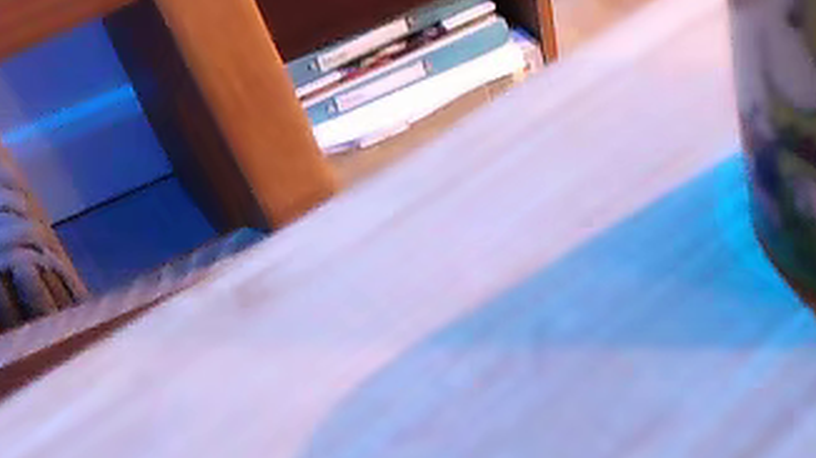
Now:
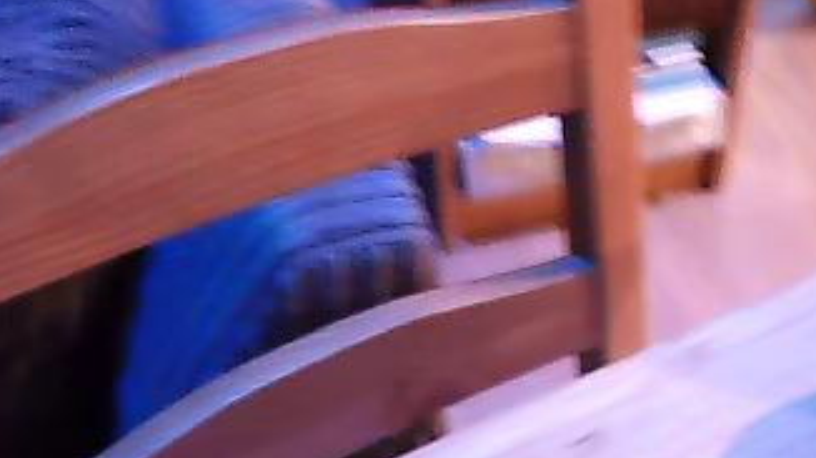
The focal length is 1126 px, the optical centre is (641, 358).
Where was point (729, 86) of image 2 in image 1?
[537, 34]
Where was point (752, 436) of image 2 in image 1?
[351, 419]
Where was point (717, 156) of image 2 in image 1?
hidden
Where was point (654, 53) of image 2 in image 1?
[441, 17]
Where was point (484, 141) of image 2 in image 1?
hidden
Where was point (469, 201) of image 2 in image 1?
hidden
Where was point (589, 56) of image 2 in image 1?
out of view
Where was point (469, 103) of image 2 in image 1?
out of view
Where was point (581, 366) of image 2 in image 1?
hidden
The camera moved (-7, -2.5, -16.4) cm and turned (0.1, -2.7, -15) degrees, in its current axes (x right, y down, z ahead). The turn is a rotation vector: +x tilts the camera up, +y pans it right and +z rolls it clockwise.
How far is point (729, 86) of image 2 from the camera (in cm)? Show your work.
Match in image 1: (537, 34)
Lens distortion: small
Corrected for the turn = (537, 34) rotated by (-0.1, 2.7, 15) degrees = (677, 28)
Shift in y = 28 - 86 = -58 px
Pixels from centre = 28 - 358 = -330 px
Depth = (focal length · move down - pixels from centre · move ahead) / shift = (1126 · (-2.5) - (-330) · (-16.4)) / (-58) = (-2815 - 5412) / (-58) = -8227 / (-58) = 141.8 cm
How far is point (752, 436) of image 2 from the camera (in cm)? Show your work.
Match in image 1: (351, 419)
Lens distortion: small
Corrected for the turn = (351, 419) rotated by (-0.1, 2.7, 15) degrees = (400, 351)
Shift in x = 400 - 752 = -352 px
Pixels from centre = 400 - 641 = -241 px
Depth = (focal length · move right - pixels from centre · move ahead) / shift = (1126 · (-7) - (-241) · (-16.4)) / (-352) = (-7882 - 3952.4) / (-352) = -11834.4 / (-352) = 33.6 cm
